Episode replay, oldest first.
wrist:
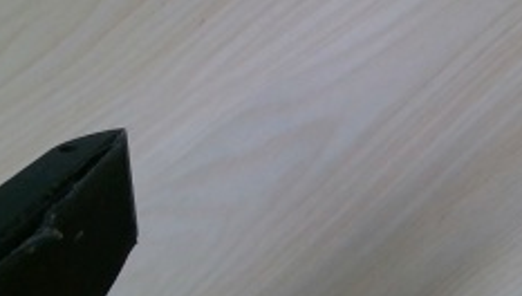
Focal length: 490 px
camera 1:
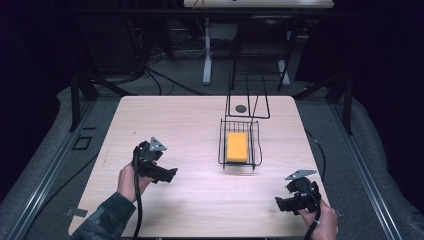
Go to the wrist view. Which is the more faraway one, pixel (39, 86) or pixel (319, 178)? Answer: pixel (39, 86)
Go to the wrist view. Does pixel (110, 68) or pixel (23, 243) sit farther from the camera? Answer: pixel (110, 68)
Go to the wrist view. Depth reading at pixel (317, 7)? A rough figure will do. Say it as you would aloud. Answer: twenty-two centimetres
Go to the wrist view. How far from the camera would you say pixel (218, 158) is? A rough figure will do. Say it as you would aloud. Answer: twenty-one centimetres
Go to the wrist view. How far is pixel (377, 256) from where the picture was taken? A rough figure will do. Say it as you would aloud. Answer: nineteen centimetres
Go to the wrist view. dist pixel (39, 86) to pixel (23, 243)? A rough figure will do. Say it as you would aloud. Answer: nineteen centimetres
